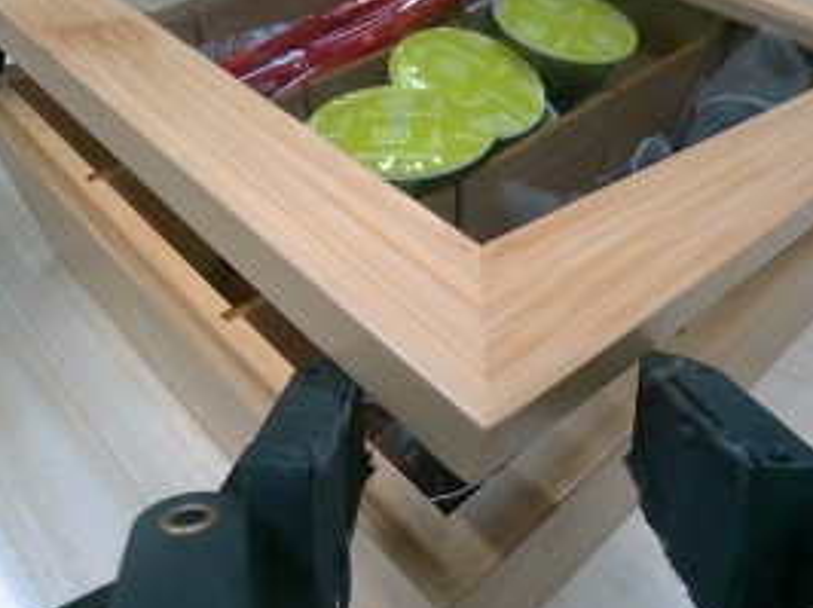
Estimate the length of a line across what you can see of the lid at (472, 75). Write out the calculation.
Physical size: about 5.1 cm
Endpoints: (405, 41), (541, 111)
Size in pixels = sqrt((541 - 405)^2 + (111 - 41)^2) = 153 px
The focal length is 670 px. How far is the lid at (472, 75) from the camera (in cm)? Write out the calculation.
Distance from the camera = focal length * physical size / size in pixels = 670 * 5.1 / 153 = 22.3 cm
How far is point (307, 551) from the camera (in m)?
0.07
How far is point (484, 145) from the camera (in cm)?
17.9
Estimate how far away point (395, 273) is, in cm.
8.9
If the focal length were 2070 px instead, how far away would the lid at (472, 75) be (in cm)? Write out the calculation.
Distance from the camera = focal length * physical size / size in pixels = 2070 * 5.1 / 153 = 69.0 cm
